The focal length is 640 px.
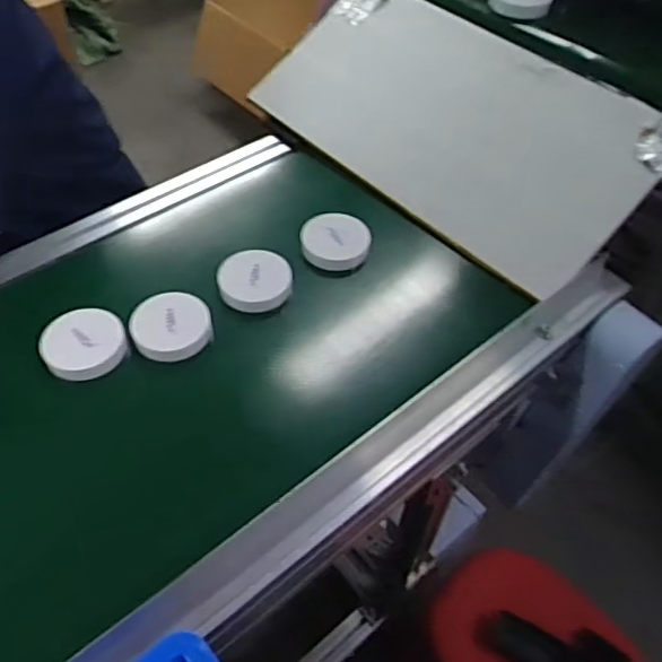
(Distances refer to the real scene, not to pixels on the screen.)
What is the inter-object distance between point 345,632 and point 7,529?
0.577m

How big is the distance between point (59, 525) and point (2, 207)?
1.201 ft

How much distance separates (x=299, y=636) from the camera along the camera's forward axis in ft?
4.200

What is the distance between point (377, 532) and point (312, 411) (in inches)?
14.77

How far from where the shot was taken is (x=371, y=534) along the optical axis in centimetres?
100.6

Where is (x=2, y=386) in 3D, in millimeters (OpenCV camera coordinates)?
(-360, 61, 703)

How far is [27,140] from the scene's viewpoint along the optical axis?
0.742 m

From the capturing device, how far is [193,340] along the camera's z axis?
2.134 ft

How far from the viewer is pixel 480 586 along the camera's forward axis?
3.844 ft

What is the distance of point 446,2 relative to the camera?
91.5 cm

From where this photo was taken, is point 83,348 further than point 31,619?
No

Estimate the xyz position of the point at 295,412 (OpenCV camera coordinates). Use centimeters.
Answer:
(-4.0, 9.2, 71.9)

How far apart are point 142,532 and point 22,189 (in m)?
0.421

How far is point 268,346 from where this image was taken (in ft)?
2.465

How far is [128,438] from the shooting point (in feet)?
2.328

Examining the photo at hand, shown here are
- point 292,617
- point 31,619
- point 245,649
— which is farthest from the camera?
point 292,617

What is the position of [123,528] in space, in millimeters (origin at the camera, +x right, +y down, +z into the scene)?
(-233, 222, 720)

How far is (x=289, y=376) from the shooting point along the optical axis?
732mm

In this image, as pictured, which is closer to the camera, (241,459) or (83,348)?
(83,348)

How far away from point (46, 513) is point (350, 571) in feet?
1.912

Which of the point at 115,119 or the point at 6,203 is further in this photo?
the point at 115,119

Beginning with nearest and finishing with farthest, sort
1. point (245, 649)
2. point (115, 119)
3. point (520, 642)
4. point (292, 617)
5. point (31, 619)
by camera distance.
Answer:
point (245, 649), point (31, 619), point (520, 642), point (292, 617), point (115, 119)

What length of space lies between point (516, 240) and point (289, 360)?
1.196 feet
